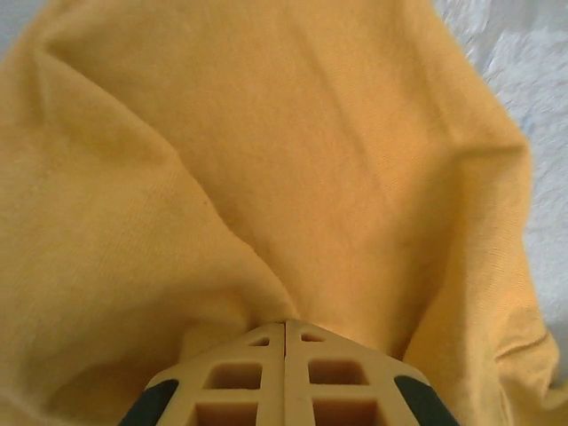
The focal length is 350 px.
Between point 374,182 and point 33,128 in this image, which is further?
point 374,182

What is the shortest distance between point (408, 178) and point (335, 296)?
0.043m

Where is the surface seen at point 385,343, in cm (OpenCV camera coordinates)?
(3.5, 4.4, 11.3)

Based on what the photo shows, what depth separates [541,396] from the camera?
0.416 ft

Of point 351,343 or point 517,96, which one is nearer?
point 351,343

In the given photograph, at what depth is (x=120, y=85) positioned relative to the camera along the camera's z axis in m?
0.086

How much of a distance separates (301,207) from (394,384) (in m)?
0.053

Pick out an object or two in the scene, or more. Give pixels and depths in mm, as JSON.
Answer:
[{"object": "shirt", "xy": [293, 151], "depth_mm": 98}]

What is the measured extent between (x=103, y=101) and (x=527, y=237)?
14.0 centimetres

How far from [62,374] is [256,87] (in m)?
0.087

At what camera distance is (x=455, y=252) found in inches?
4.03

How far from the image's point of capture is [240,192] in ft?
0.316

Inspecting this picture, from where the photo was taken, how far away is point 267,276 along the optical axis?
3.72 inches

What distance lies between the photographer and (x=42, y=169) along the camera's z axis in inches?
3.10

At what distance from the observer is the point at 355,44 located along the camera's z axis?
96mm

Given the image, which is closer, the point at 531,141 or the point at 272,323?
the point at 272,323

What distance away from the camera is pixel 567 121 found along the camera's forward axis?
0.119 meters

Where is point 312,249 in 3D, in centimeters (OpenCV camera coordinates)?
(1.0, 1.2, 10.3)
